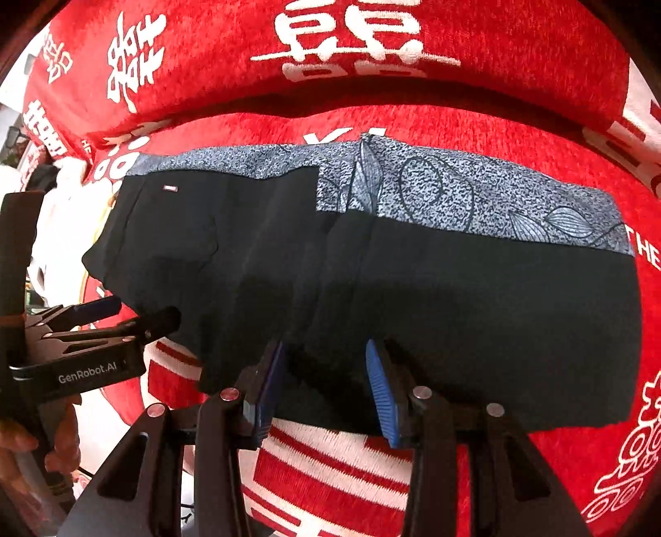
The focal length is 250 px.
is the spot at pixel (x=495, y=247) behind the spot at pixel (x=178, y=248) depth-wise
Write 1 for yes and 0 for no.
0
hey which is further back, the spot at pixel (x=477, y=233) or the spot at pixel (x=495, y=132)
the spot at pixel (x=495, y=132)
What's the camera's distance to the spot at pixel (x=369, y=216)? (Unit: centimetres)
approximately 15.1 centimetres
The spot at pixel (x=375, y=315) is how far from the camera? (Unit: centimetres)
approximately 14.3 centimetres
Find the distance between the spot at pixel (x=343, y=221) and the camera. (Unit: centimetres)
approximately 15.9 centimetres
